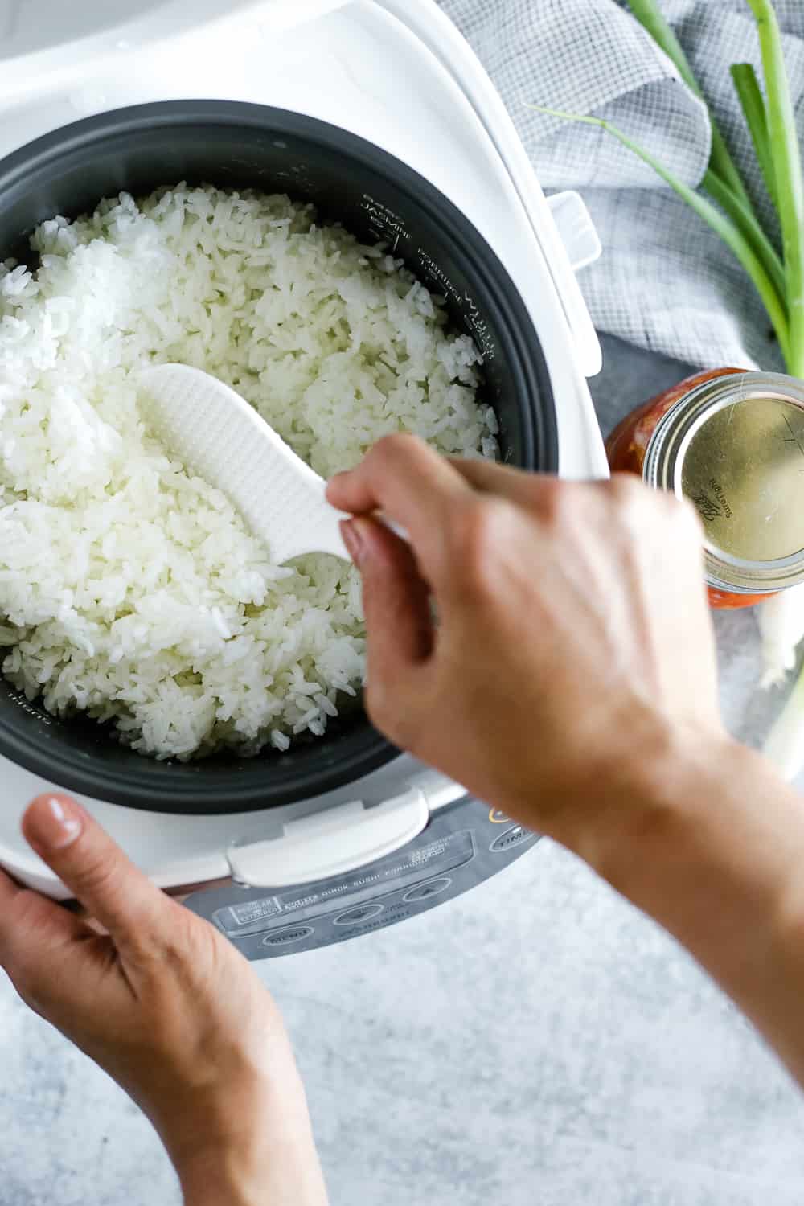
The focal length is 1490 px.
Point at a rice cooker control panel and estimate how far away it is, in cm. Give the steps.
Pixel: (371, 888)
Edges: (226, 933), (531, 832)
Size in the image = √((531 - 226)² + (933 - 832)²) = 321 px
Physical size ≈ 13.9 cm
Distance from the camera = focal length · physical size / size in the image = 1490 · 13.9 / 321 = 64.5 cm
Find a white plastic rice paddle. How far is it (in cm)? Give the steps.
Pixel: (244, 461)
Edges: (149, 369), (347, 557)
Size in the image = √((347 - 149)² + (557 - 369)²) = 273 px
Physical size ≈ 11.6 cm
Distance from the camera = focal length · physical size / size in the image = 1490 · 11.6 / 273 = 63.3 cm
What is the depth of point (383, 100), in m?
0.611
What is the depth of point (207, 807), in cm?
58.4
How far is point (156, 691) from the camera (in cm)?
63.8
